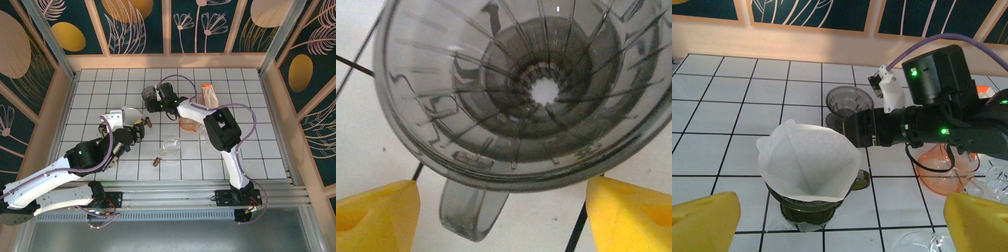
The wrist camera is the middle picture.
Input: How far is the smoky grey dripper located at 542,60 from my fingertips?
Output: 87 mm.
